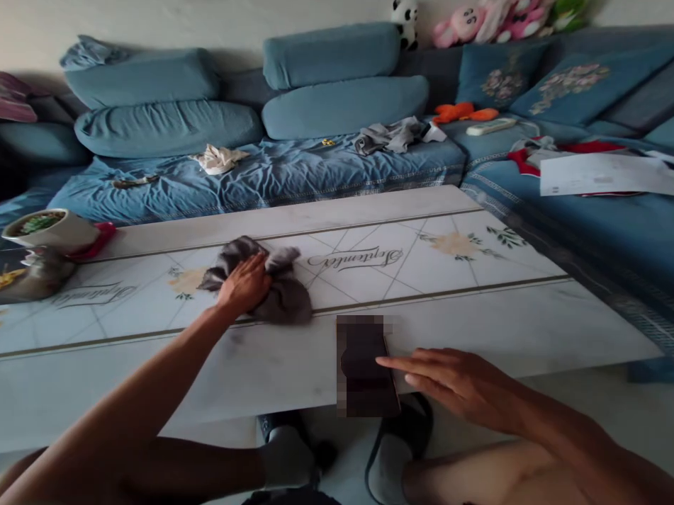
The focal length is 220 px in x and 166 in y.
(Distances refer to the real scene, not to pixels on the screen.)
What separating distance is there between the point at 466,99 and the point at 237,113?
1.208m

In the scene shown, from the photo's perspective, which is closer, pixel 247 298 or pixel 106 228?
pixel 247 298

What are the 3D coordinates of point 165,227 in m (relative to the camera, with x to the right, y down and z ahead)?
(-0.519, -0.102, 0.623)

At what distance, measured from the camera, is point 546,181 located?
0.781 meters

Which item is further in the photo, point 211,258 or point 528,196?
point 528,196

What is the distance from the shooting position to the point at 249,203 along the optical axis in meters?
0.933

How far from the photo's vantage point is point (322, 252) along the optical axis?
0.520 metres

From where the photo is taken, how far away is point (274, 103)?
1.088 metres

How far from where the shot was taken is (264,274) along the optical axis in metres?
0.449

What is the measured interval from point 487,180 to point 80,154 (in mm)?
2008

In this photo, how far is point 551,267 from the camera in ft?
1.608

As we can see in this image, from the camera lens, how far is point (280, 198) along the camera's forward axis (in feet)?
3.059

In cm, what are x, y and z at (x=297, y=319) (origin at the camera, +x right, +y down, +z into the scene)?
(-7.2, 15.5, 38.5)

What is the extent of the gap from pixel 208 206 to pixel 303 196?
41.1 centimetres

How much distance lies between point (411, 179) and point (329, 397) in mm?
1019

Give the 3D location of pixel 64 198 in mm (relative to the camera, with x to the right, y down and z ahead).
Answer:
(-1172, -306, 854)

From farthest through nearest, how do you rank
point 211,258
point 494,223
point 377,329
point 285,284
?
1. point 494,223
2. point 211,258
3. point 285,284
4. point 377,329

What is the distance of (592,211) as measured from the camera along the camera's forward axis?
69.4 cm

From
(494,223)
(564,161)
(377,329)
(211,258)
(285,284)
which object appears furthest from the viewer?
(564,161)

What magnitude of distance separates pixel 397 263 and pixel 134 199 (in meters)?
1.100

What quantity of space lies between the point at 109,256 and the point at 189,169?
2.354 ft

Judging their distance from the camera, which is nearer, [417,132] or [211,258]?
[211,258]

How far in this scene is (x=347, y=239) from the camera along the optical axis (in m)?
0.543
